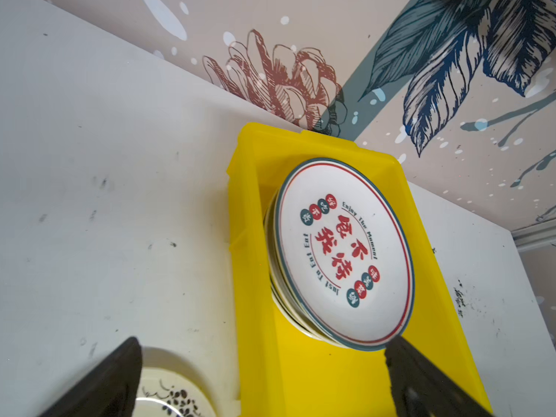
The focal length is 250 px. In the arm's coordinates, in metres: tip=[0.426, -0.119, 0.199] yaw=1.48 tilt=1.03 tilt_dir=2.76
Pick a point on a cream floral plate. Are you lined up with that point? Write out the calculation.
Cream floral plate: pixel (174, 405)
Spot straight below the gripper: (177, 353)
Error right in the image ≈ 0.002 m
Error up in the image ≈ -0.037 m
Image right, in the arm's axes = (cos(yaw), sin(yaw)) = (cos(1.48), sin(1.48)) = (0.091, 0.996)
Image up, in the arm's axes = (-sin(yaw), cos(yaw)) = (-0.996, 0.091)
Move = error right × image right + error up × image up = 0.002 × (0.091, 0.996) + (-0.037) × (-0.996, 0.091) = (0.037, -0.001) m
Goal = tip + move = (0.426, -0.119) + (0.037, -0.001) = (0.463, -0.120) m
Distance to move = √(0.037² + (-0.001)²) = 0.037 m
Lined up (within 0.02 m)? 0.037 ≥ 0.02, so no
